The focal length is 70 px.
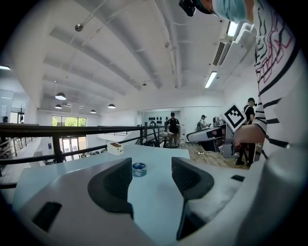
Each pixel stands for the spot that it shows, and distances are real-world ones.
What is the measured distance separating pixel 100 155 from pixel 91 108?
22.859ft

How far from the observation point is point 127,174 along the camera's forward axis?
71 millimetres

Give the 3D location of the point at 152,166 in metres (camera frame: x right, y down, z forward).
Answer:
(-0.007, 0.302, 0.460)

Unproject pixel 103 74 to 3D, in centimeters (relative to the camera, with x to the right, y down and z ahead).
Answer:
(-272.8, -265.1, 306.3)

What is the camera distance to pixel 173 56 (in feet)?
6.463

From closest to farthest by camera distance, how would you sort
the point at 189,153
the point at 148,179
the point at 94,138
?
the point at 148,179
the point at 189,153
the point at 94,138

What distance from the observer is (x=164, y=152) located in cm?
73.9

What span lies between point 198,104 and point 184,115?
43.97 inches

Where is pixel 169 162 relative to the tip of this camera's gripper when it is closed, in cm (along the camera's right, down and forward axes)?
(11.2, 25.2, 40.9)

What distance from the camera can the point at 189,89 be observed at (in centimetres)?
419.0

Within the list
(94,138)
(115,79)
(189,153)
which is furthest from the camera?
(94,138)

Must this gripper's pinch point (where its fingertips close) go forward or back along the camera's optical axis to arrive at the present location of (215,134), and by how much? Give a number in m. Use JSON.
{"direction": "forward", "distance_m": 0.063}

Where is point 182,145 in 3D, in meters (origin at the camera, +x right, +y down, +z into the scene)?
(1.543, 1.214, 3.711)

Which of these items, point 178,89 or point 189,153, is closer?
point 189,153

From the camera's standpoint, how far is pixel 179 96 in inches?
174.45

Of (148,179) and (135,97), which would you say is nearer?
(148,179)

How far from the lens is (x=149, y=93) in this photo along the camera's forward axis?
16.711 feet

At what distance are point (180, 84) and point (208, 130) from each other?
461.3cm

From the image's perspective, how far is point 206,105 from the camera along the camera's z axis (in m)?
3.810

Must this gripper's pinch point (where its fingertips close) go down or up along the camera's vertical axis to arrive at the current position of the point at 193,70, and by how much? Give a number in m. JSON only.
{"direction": "up", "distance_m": 2.505}

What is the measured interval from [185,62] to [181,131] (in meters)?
3.657

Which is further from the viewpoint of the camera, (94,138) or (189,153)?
(94,138)

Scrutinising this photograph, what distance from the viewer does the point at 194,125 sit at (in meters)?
4.058

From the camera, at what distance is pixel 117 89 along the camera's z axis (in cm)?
468.7

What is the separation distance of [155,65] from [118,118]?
466.7cm

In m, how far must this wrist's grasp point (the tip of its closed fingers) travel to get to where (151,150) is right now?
0.757

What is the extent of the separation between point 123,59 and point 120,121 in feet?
14.201
